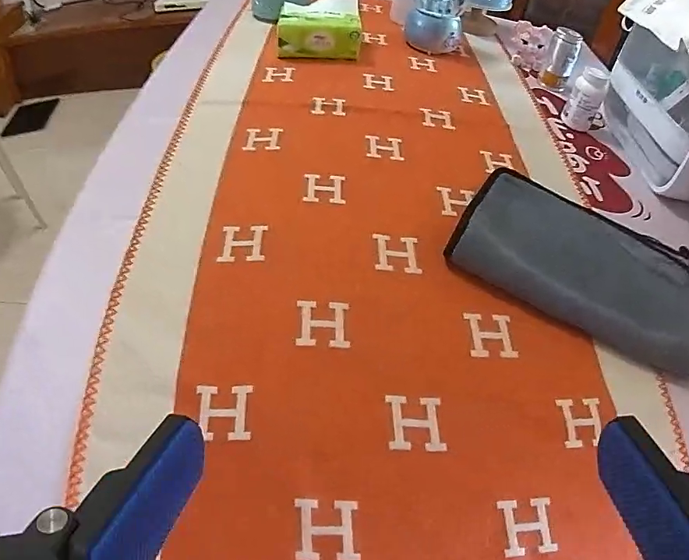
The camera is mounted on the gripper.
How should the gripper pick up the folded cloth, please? Pinch a folded edge gently.
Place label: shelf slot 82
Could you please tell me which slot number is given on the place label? Slot 82
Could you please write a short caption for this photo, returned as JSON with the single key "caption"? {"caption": "A gripper reaches over a long table with various items on it"}
Is the orange runner @ (383, 350) farther from the camera than the green tissue box @ (319, 31), or is it the other way around? The green tissue box.
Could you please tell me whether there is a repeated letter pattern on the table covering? Yes, the letter H is repeated across it.
